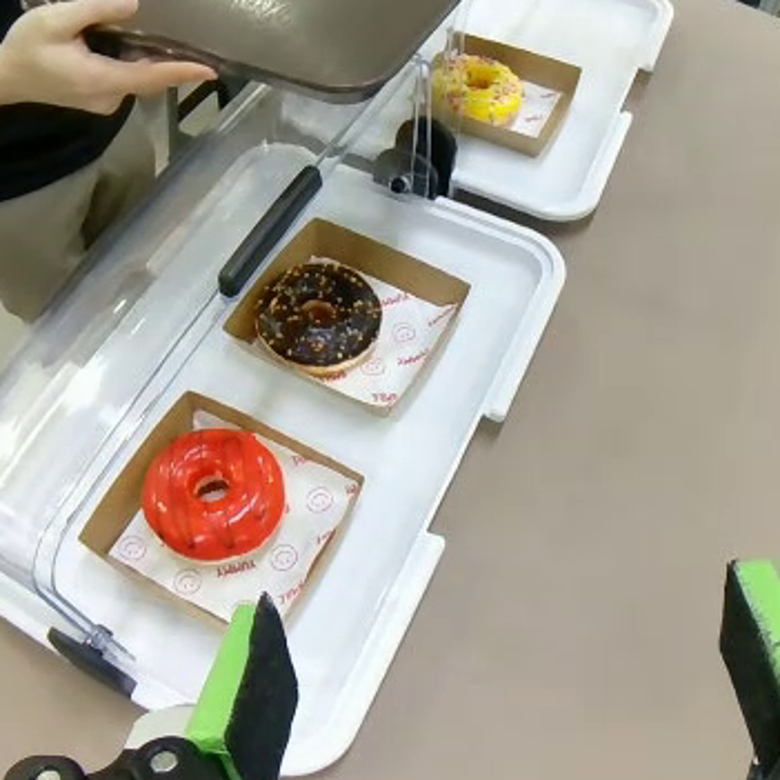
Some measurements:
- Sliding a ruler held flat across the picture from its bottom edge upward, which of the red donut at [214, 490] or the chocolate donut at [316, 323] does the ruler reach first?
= the red donut
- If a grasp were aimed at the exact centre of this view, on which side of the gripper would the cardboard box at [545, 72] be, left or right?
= right
